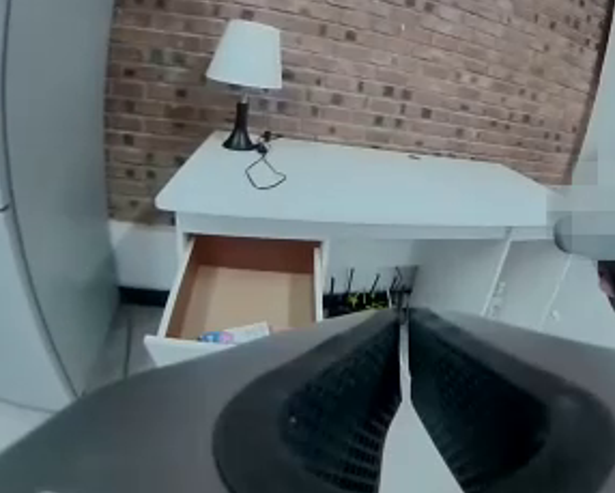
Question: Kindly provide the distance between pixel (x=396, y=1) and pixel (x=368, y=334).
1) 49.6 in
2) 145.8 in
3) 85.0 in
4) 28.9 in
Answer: 1

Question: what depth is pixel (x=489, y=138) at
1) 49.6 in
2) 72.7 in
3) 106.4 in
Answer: 1

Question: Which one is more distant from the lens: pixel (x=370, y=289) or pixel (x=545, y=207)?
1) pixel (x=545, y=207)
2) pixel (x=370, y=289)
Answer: 2

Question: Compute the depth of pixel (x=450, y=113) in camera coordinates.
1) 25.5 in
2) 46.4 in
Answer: 2

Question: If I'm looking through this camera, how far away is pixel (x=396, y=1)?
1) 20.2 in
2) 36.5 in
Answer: 2

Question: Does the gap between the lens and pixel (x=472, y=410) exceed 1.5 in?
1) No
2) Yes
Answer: 2

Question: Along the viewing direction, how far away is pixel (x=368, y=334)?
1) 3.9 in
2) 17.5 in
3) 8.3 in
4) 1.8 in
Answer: 1

